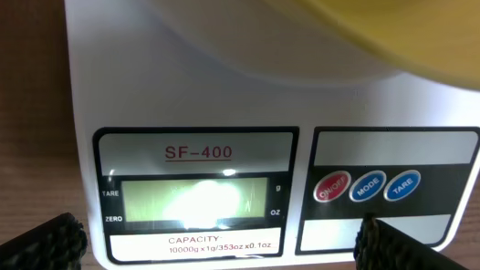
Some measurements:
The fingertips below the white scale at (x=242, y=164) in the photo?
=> Yes.
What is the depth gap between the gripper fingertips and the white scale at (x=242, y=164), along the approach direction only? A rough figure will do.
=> 2 cm.
